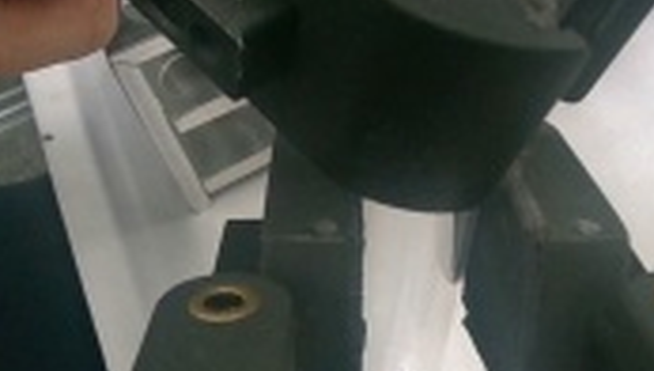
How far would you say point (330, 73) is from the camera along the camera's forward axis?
82mm

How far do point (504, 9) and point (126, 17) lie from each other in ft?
0.542

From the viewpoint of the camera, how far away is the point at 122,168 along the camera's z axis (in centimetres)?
28.8

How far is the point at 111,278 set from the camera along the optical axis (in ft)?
0.857

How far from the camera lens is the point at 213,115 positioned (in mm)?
244

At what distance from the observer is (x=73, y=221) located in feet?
0.915

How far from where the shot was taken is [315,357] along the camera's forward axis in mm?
82

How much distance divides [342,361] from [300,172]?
2.2 centimetres

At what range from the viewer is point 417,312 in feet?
0.340

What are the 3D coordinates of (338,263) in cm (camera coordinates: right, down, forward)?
(0.1, 0.8, 8.0)

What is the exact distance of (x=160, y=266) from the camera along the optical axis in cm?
26.0

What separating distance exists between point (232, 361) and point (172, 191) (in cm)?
21.5

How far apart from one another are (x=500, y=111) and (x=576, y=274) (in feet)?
0.057

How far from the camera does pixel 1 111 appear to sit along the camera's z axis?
1.257 metres

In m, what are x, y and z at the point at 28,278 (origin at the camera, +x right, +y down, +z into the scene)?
(-0.117, 0.036, 0.324)

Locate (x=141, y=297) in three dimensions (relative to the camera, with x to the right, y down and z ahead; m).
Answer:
(-0.057, 0.034, 0.254)
